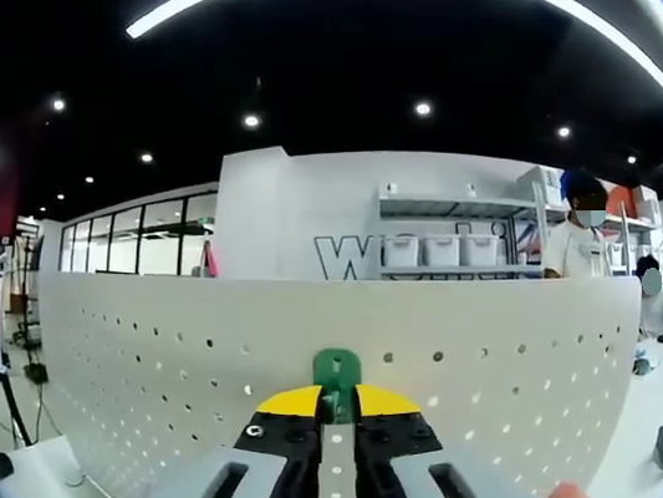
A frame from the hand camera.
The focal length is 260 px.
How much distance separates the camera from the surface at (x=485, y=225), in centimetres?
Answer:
~239.4 centimetres
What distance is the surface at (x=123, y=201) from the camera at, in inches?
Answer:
~147.6 inches
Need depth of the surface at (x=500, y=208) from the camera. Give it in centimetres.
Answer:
~202.8 centimetres
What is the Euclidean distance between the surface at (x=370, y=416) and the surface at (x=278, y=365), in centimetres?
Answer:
~7.1 centimetres
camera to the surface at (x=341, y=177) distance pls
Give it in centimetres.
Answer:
~268.0 centimetres
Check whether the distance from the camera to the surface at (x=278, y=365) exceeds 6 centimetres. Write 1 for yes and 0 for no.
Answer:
1
